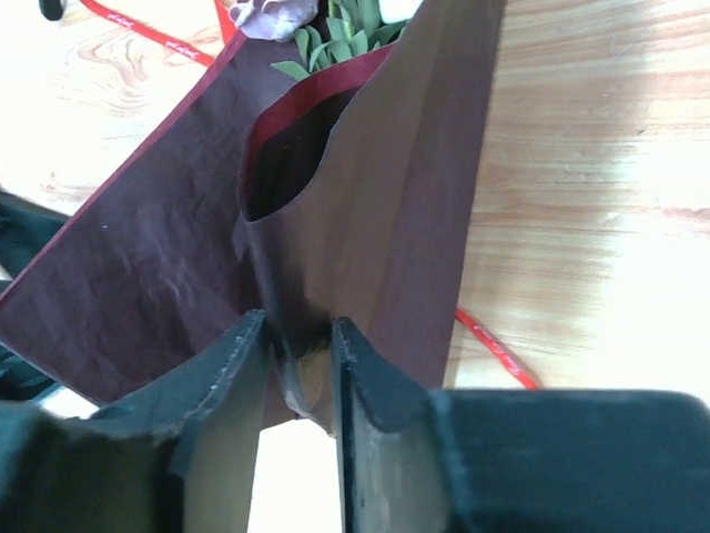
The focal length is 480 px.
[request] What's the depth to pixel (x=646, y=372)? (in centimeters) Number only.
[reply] 20.8
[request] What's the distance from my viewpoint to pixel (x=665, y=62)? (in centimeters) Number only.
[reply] 20.0
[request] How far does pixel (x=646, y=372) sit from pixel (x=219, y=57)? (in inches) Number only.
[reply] 10.6
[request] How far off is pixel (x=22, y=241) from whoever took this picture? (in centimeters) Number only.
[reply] 23.1
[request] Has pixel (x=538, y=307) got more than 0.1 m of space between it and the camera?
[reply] yes
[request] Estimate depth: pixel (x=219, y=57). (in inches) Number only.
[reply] 10.8
